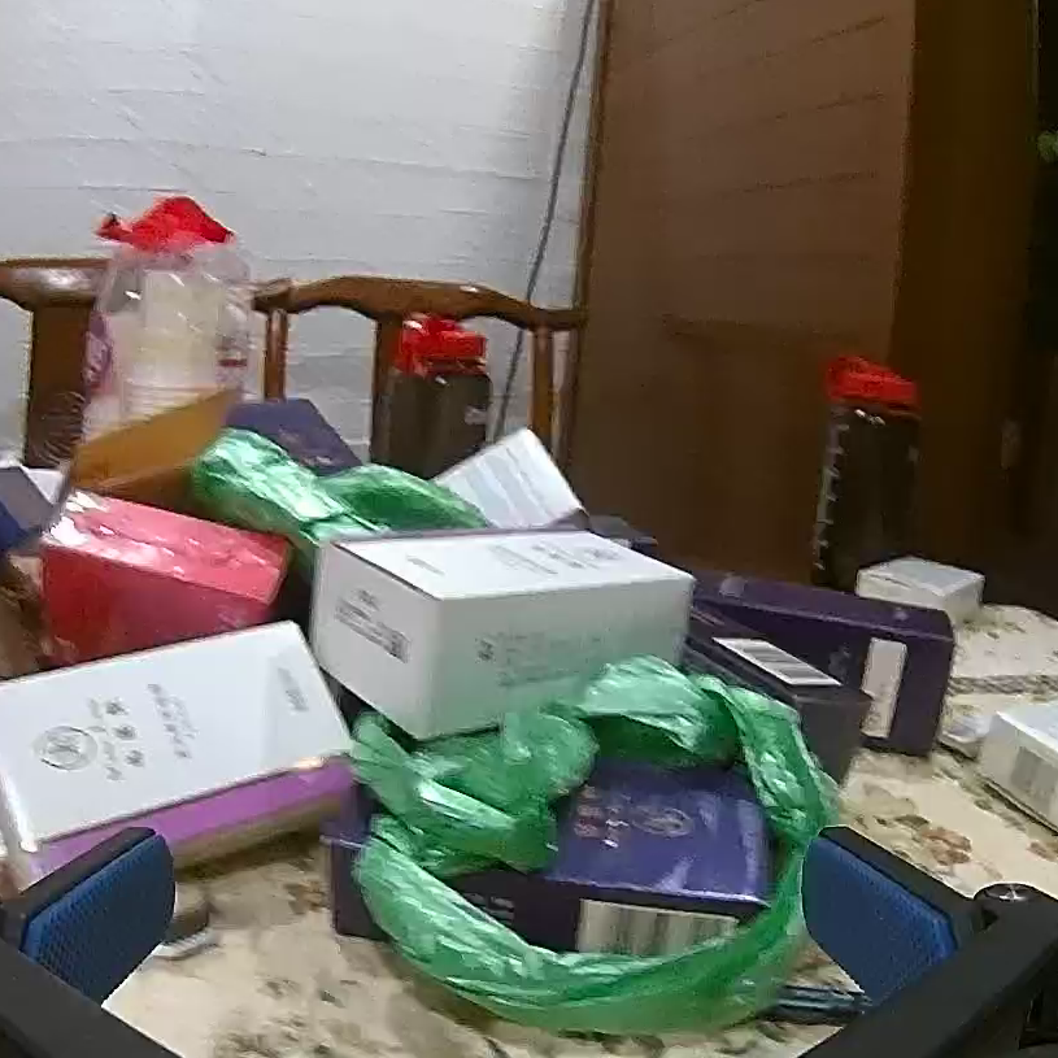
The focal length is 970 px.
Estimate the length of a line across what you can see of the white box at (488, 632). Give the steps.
Physical span ≈ 12.6 cm
Edges: (313, 643), (685, 621)
Span in the image = √((685 - 313)² + (643 - 621)²) = 373 px
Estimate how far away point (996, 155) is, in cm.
81.6
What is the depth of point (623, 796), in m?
0.28
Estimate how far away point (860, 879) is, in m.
0.11
